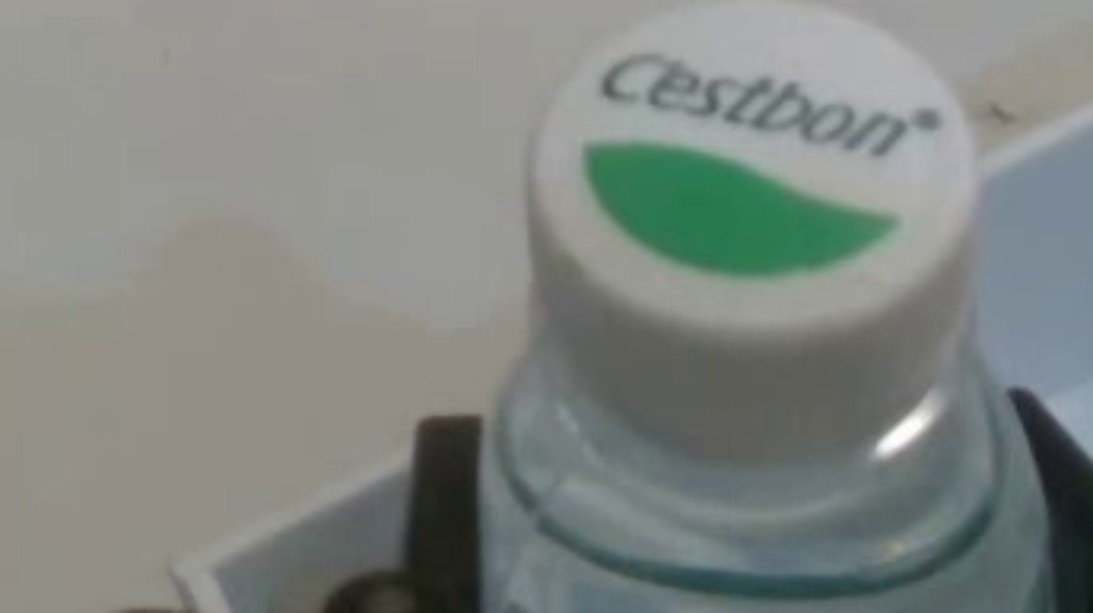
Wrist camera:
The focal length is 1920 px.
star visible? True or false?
False
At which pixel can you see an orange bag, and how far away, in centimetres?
This image doesn't seem to have an orange bag in it.
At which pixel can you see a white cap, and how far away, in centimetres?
(745, 217), 13.9 centimeters
